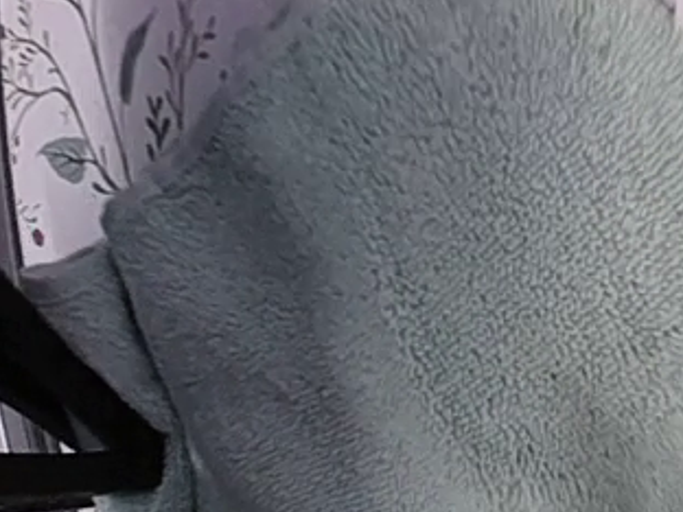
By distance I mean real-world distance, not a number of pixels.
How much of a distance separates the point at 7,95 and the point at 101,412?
144mm

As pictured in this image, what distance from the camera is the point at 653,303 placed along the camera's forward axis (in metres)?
0.117

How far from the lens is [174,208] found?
18.1 cm

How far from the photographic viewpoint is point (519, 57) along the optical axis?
130 millimetres

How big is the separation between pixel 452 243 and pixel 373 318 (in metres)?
0.024

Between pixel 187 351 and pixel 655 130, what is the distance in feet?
0.391

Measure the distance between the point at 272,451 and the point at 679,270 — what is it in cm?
9.9

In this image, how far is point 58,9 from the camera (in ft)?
0.773

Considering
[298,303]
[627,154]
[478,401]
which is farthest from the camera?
[298,303]

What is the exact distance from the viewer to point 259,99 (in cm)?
16.9

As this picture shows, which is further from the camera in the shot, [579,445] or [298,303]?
[298,303]

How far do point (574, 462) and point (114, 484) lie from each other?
0.365ft

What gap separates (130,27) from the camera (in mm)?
208

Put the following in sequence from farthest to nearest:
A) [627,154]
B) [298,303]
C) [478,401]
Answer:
1. [298,303]
2. [478,401]
3. [627,154]

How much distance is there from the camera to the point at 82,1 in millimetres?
226

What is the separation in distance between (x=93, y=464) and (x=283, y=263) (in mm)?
70

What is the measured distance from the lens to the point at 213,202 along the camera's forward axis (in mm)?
176

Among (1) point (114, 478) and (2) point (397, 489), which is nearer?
(2) point (397, 489)

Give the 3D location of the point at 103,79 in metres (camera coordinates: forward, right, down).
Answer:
(0.217, -0.073, -0.053)

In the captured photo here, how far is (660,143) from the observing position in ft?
0.377

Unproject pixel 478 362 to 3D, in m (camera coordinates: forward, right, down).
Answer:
(0.139, 0.026, 0.020)

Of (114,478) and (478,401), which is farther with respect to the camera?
(114,478)

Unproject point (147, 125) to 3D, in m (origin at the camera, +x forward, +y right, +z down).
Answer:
(0.203, -0.055, -0.036)
